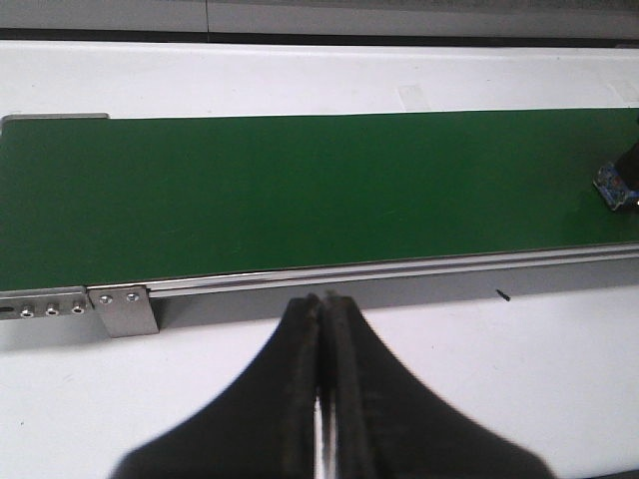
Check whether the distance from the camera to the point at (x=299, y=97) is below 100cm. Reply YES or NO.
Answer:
YES
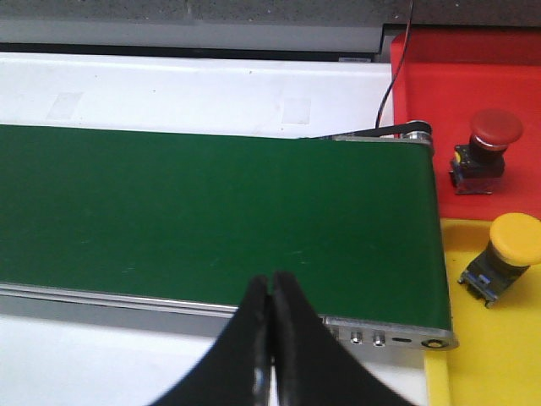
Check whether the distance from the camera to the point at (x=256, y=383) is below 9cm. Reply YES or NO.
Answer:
YES
